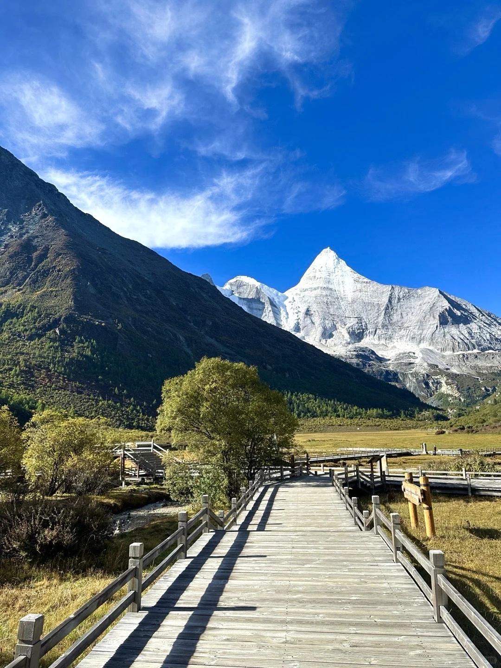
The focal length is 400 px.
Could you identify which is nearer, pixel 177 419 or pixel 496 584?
pixel 496 584

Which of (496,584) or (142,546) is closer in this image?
(142,546)

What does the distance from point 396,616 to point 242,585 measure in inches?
128

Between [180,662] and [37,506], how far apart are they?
15.3 m

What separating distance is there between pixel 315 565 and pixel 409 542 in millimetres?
2599

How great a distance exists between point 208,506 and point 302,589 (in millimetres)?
5820

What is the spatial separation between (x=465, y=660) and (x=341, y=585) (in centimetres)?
332

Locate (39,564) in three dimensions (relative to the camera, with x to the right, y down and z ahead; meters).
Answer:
(-8.01, 8.75, 15.30)

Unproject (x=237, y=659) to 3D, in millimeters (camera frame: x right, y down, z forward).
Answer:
(-181, 4634, 5738)

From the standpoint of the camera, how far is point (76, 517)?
1753cm

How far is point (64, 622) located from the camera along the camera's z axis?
5418 mm

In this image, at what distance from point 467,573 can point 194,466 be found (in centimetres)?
1883

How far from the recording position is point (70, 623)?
5.58 metres

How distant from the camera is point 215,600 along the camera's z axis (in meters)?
7.94

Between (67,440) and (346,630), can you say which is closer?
(346,630)

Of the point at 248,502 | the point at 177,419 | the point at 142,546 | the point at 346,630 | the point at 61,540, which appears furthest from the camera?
the point at 177,419

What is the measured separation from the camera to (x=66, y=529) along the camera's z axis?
1600cm

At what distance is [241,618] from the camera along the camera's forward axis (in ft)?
23.3

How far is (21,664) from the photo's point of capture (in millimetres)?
4617

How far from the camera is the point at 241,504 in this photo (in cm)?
1738

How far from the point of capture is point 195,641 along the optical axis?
6.29 metres

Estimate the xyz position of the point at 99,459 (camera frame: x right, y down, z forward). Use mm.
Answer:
(-11903, 9855, 31812)

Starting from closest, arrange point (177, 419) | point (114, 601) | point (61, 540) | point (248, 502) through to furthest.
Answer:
point (114, 601) → point (61, 540) → point (248, 502) → point (177, 419)
